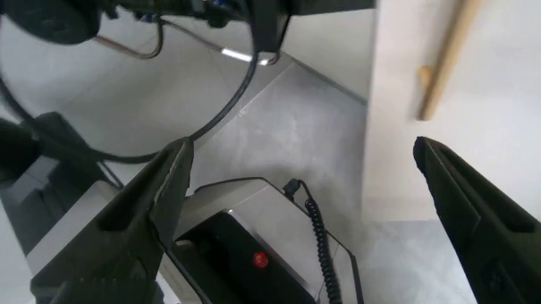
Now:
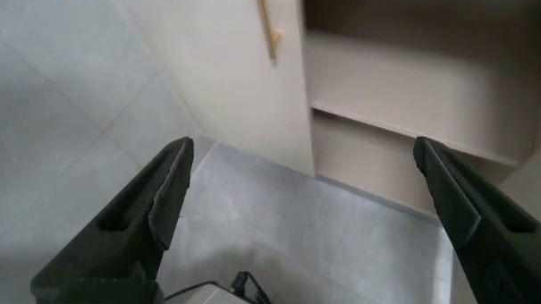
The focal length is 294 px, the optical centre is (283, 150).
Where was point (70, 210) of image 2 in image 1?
[146, 86]
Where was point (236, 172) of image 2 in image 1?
[306, 96]
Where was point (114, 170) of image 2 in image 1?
[191, 59]
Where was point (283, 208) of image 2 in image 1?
[346, 142]
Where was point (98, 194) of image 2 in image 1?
[173, 79]
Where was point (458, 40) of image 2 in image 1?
out of view
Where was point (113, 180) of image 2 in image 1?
[187, 69]
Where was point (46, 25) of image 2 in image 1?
out of view
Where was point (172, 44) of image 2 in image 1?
out of view
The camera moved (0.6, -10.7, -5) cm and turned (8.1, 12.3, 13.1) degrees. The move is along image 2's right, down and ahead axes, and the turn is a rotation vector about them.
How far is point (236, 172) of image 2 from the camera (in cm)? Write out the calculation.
In image 1: (306, 96)
Lens distortion: small
Corrected for the turn = (306, 96) rotated by (-8.1, -12.3, -13.1) degrees = (235, 141)
Shift in y = 141 − 172 = -31 px
Pixels from centre = 141 − 150 = -9 px
Depth = (focal length × move down − pixels from centre × move ahead) ÷ shift = (294 × (-10.7) − (-9) × (-5)) ÷ (-31) = (-3145.8 − 45) ÷ (-31) = -3190.8 ÷ (-31) = 102.9 cm
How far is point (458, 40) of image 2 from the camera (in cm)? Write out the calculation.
In image 1: out of view, so can't triangulate
Depth ≈ 65.8 cm
